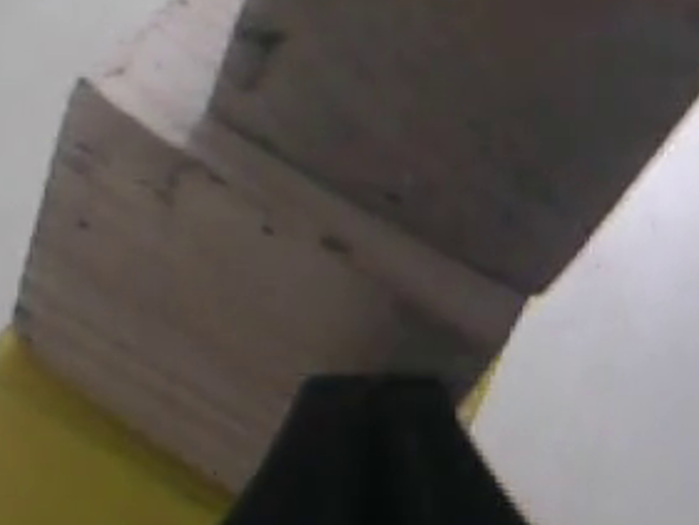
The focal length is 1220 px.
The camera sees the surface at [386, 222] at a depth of 12 cm.
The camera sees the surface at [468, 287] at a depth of 12 cm.
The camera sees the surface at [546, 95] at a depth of 11 cm.
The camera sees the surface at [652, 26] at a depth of 10 cm.
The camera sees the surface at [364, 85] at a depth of 11 cm.
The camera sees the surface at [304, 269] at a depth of 12 cm.
